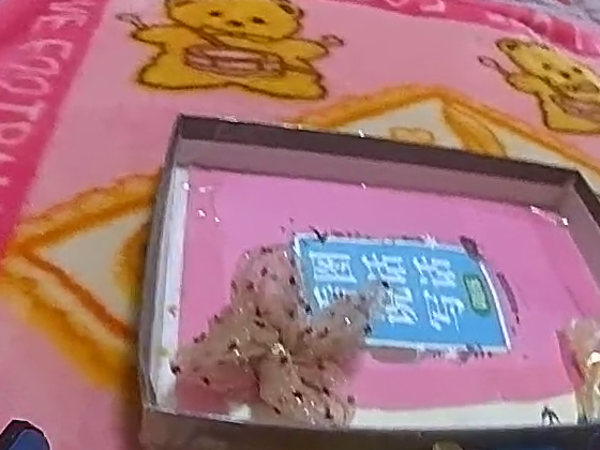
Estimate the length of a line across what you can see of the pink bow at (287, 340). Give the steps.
Real size ≈ 7.2 cm
Edges: (212, 318), (356, 360)
Apparent size = sqrt((356 - 212)^2 + (360 - 318)^2) = 150 px
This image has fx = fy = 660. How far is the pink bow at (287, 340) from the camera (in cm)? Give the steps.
Depth = focal length * real size / apparent size = 660 * 7.2 / 150 = 31.7 cm
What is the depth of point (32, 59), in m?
0.49
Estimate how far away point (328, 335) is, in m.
0.32
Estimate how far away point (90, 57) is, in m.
0.52
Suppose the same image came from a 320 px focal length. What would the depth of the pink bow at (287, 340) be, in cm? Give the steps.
Depth = focal length * real size / apparent size = 320 * 7.2 / 150 = 15.4 cm
